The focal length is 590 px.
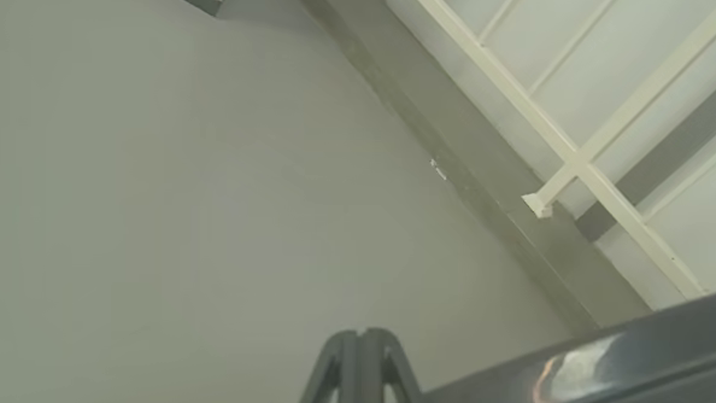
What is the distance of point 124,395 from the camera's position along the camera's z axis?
66.8 cm

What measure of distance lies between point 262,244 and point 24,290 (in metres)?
0.324

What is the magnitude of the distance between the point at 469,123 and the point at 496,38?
0.183 metres

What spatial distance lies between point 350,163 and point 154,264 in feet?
1.530

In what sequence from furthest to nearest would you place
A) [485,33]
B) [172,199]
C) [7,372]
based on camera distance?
[485,33], [172,199], [7,372]

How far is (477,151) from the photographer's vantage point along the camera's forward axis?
1.205m

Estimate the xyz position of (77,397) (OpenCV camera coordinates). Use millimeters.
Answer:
(-305, 215, 644)

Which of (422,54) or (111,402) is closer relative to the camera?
(111,402)

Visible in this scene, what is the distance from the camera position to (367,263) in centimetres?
97.9

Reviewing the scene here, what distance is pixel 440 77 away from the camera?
133.0cm

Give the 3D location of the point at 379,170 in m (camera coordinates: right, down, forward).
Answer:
(0.047, -0.060, 1.184)

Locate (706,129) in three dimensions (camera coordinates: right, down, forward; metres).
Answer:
(0.585, -0.120, 0.963)

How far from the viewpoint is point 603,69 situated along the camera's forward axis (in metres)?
1.053

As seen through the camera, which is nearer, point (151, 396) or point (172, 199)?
point (151, 396)

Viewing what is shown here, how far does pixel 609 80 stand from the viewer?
105.2cm

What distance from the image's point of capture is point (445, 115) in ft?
4.069

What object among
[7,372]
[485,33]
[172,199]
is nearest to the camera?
[7,372]

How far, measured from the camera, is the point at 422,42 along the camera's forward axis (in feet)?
4.440

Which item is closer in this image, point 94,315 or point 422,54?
point 94,315

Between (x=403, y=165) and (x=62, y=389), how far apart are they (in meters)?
0.779

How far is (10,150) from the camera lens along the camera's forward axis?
808 millimetres

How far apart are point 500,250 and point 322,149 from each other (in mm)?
407

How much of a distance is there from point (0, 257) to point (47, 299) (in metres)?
0.075
